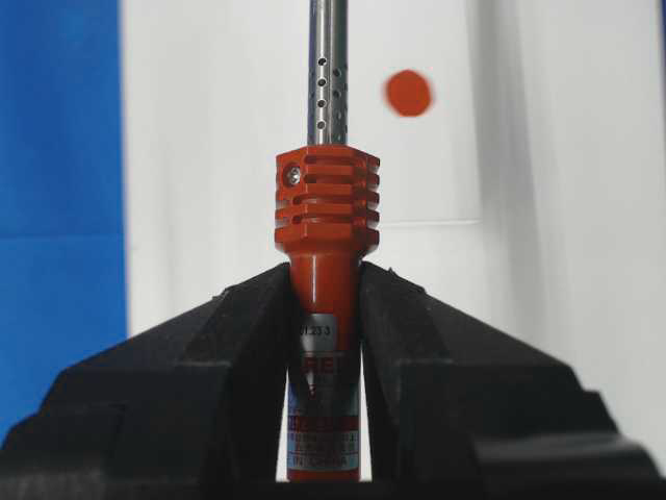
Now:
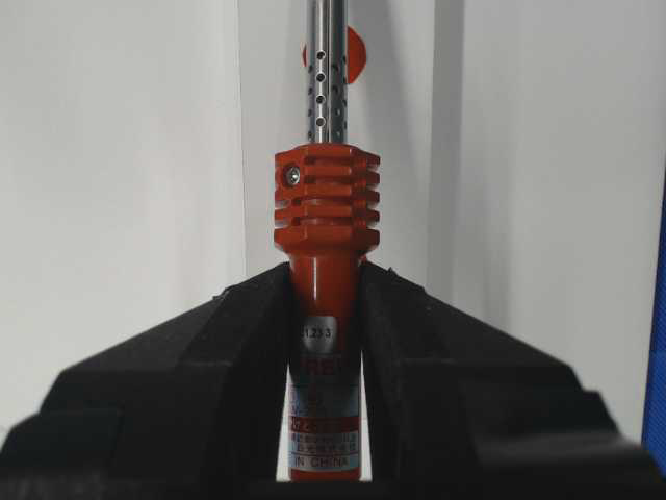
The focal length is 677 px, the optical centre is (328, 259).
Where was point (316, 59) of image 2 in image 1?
moved
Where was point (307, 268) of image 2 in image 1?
moved
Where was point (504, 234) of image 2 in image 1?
[536, 95]
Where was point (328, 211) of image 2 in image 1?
moved
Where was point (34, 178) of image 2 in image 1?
[175, 52]
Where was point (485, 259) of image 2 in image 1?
[523, 115]
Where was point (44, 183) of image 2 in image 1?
[181, 56]
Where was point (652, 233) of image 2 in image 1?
[657, 95]
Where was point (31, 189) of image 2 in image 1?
[172, 60]
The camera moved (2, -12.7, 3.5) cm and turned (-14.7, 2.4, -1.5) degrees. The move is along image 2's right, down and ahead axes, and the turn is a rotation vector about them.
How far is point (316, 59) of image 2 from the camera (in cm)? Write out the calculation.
Same point in image 1: it moved, so can't triangulate
Estimated depth ~ 15.6 cm
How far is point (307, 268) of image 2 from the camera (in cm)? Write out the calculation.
Same point in image 1: it moved, so can't triangulate
Estimated depth ~ 14.9 cm
